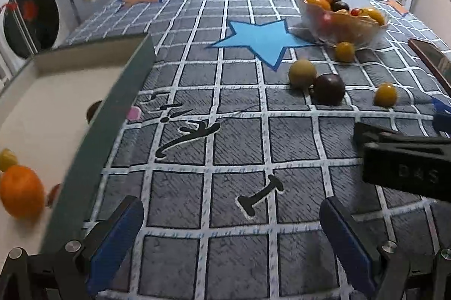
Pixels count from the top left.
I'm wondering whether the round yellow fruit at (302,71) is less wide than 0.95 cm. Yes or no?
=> No.
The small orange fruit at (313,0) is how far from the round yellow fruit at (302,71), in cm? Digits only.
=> 12
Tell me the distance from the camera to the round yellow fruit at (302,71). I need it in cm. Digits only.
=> 18
